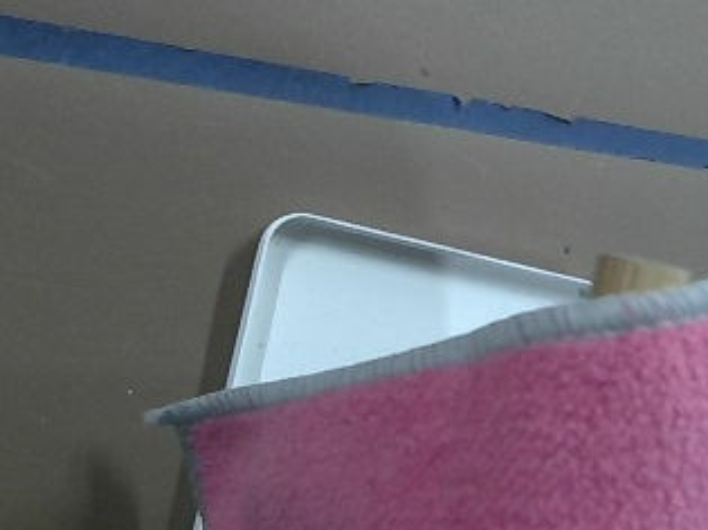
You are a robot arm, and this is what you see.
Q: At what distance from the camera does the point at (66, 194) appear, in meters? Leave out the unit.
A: 0.272
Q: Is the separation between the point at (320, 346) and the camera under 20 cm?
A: no
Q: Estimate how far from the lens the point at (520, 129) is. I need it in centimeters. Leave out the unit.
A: 30.6
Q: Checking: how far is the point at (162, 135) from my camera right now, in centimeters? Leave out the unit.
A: 27.8
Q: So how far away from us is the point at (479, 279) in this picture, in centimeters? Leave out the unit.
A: 30.2
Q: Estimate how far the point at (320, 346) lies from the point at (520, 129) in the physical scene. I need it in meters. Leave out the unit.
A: 0.087
